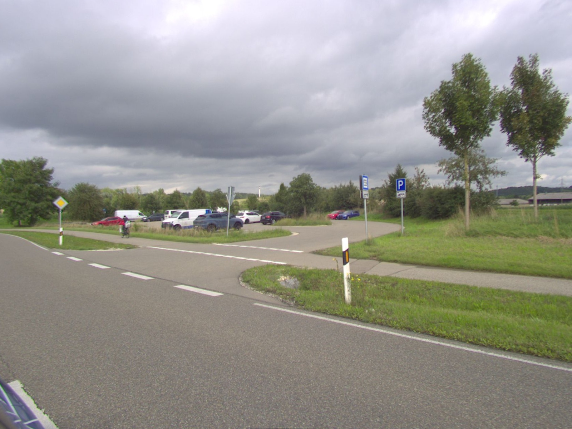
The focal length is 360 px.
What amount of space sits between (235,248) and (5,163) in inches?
2327

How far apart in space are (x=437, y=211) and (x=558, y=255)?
18.4 meters

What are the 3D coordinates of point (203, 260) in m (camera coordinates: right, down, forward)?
(-2.99, 1.63, 13.01)

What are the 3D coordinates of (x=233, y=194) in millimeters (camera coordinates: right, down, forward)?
(-3249, -1212, 21925)

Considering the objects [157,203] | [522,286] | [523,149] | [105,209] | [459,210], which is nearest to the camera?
[522,286]

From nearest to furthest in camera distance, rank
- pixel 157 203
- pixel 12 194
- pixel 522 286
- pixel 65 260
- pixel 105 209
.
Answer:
pixel 522 286 → pixel 65 260 → pixel 12 194 → pixel 157 203 → pixel 105 209

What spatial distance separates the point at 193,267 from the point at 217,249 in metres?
5.83

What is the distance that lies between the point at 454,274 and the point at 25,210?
64357 millimetres

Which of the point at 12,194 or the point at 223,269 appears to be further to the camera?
the point at 12,194

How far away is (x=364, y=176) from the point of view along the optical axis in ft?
48.2

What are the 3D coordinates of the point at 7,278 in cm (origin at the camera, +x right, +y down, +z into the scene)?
(-735, 164, 940)

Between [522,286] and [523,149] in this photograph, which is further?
[523,149]

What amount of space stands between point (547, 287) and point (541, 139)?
37.6ft

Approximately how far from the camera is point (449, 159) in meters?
24.8

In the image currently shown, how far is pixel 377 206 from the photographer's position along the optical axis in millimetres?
55647

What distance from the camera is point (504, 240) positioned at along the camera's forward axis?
13.1 meters

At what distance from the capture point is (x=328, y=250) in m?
15.1

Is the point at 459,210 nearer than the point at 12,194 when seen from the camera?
Yes

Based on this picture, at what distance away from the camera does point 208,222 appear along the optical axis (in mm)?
28736

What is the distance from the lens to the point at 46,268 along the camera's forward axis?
1143cm

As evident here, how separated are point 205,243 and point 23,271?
1100cm

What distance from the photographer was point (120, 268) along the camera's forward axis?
1145 cm

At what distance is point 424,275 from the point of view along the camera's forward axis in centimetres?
945
